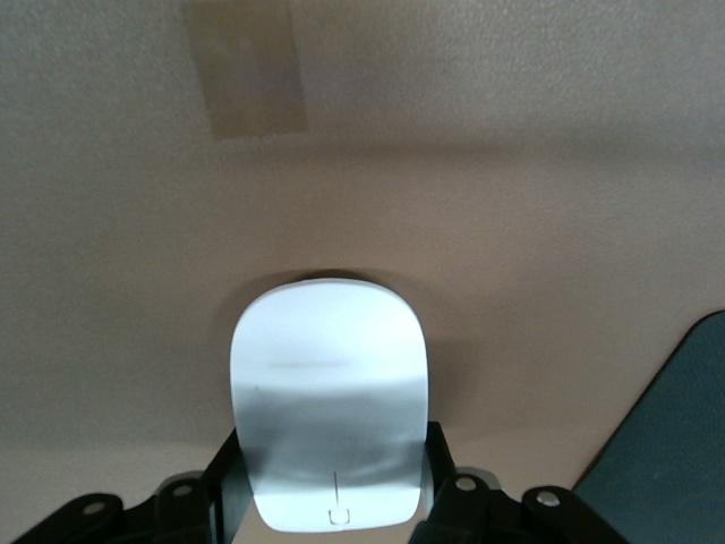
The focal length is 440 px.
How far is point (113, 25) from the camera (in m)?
0.10
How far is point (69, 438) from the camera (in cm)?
15.8
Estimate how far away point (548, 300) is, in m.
0.14
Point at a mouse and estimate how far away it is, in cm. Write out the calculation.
Location: (329, 363)
Opposite edges: (232, 405), (427, 405)
Size in pixels = 427 − 232 = 195 px
Physical size ≈ 6.0 cm
Distance = focal length × physical size ÷ size in pixels = 440 × 6.0 ÷ 195 = 13.5 cm
